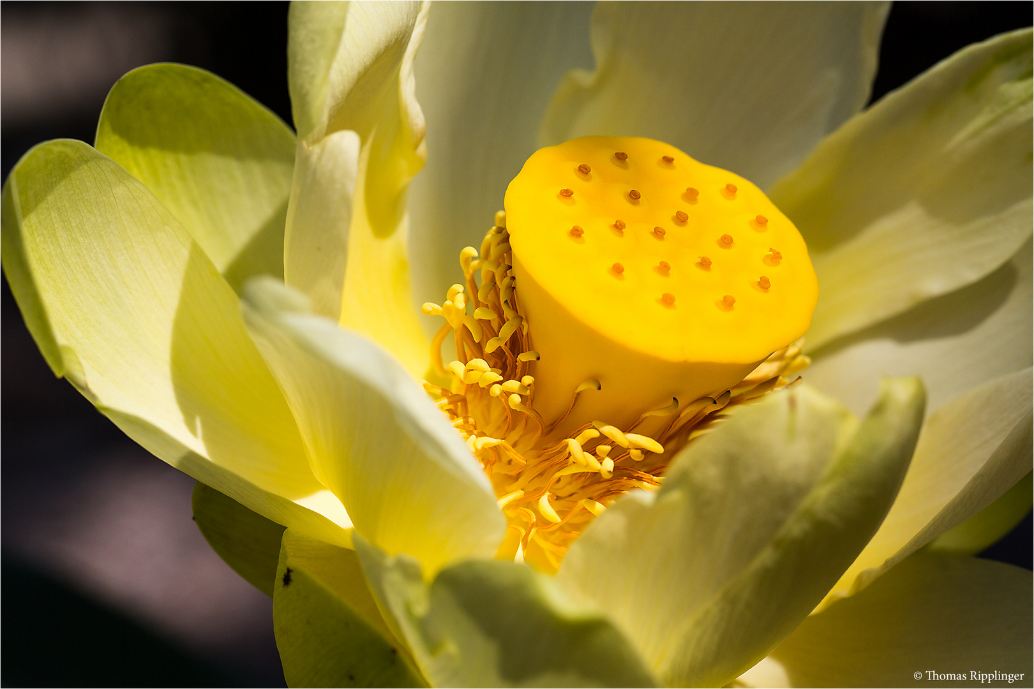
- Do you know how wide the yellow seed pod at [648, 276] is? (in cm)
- 4cm.
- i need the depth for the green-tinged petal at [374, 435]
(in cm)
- 11cm.
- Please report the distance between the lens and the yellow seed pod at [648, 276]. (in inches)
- 6in.
